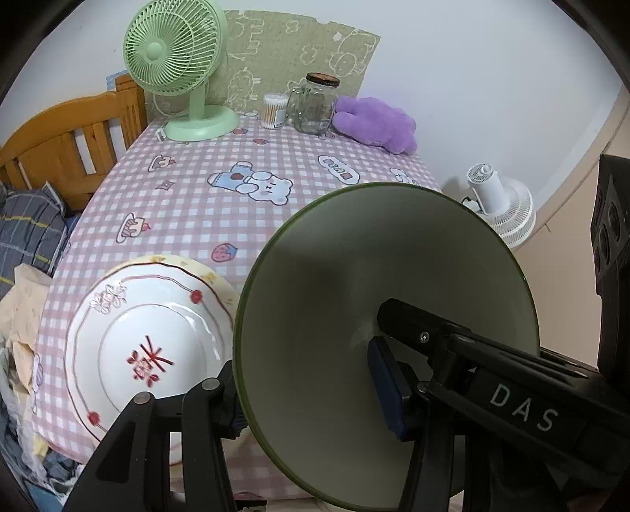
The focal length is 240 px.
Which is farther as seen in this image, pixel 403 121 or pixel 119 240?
pixel 403 121

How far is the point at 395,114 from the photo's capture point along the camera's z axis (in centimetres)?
47.2

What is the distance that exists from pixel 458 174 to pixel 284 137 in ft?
2.11

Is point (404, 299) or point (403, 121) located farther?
point (403, 121)

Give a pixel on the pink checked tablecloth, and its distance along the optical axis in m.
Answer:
(221, 221), 0.299 m

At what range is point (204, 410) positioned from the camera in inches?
2.37

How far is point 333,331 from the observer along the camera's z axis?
0.11 metres

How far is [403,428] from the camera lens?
0.06 metres

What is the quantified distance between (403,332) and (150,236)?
1.019 ft

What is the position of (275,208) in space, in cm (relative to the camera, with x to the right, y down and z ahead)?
(-6.0, -9.6, 33.3)

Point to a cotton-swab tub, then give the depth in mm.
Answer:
(275,110), 426 mm

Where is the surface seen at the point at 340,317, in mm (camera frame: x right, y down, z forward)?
(11, 20, 116)

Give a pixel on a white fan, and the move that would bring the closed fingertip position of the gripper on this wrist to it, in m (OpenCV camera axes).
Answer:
[500,205], offset (0.564, -0.250, 0.437)

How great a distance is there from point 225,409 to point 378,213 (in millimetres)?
98

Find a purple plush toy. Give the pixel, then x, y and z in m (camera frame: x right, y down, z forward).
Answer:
(374,124), at (0.133, -0.353, 0.478)

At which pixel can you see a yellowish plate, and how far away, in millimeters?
(209,276), 211 millimeters

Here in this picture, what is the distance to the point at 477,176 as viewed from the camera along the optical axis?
55.8 centimetres

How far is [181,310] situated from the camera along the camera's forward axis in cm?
19.4

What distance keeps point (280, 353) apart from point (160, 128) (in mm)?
586

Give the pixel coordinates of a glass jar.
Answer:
[315, 104]

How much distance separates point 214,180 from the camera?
336mm

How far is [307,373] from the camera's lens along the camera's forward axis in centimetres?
9.7

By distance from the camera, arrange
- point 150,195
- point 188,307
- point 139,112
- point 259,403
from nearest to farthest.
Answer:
point 259,403 → point 188,307 → point 150,195 → point 139,112
